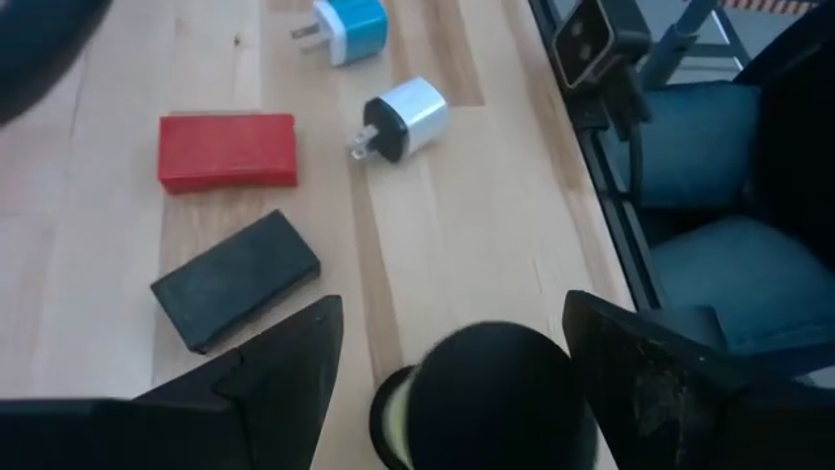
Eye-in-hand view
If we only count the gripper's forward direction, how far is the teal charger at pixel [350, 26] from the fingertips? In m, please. Looks like 0.158 m.
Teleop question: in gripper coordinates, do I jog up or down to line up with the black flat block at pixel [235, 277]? Move the gripper down.
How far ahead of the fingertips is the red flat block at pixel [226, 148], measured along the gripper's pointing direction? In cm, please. Around 10.6 cm to go.
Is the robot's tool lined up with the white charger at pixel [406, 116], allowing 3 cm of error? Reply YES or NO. NO
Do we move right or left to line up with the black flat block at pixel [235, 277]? From what I can see, left.
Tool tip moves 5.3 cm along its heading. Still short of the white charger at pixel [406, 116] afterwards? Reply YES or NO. YES
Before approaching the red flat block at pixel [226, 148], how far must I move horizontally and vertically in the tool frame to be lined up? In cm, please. The gripper should go 10.3 cm to the left and 2.8 cm up.
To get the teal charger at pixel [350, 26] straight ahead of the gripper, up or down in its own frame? For pointing at the teal charger at pixel [350, 26], the required vertical shift in the gripper's own frame is up.
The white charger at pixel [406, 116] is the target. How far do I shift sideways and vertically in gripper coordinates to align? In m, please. In the gripper's frame, pointing the fingers straight at the white charger at pixel [406, 116] calls for a shift of 0.017 m to the left and 0.041 m up.
